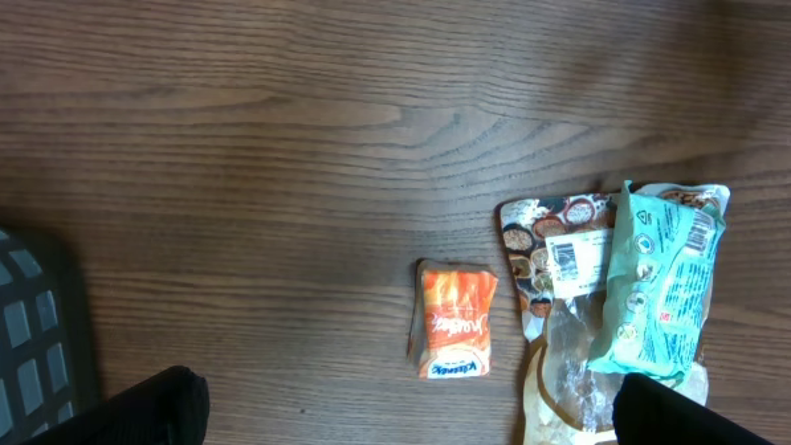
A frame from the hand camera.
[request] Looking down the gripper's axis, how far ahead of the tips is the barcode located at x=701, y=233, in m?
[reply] Close to 0.174m.
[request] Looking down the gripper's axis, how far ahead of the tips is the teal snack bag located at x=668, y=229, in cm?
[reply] Looks like 16.8cm.
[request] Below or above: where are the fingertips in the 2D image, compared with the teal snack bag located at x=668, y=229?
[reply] In the 2D image, the fingertips are below the teal snack bag located at x=668, y=229.
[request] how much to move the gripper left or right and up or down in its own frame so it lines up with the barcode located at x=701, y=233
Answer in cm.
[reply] Move the gripper 18.7cm right and 4.3cm down.
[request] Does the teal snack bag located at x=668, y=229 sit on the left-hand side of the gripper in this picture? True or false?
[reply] false
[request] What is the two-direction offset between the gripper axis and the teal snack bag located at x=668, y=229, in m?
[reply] You'd move 0.160m right and 0.038m down.
